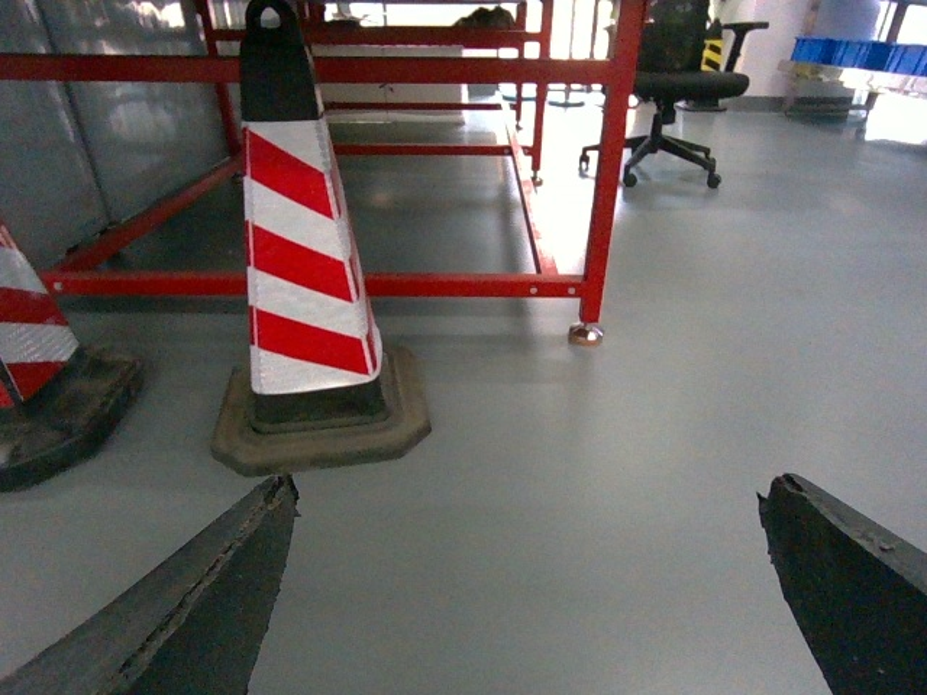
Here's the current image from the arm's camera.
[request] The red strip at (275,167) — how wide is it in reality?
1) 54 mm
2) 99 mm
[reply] 1)
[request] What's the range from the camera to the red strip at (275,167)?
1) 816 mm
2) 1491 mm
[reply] 1)
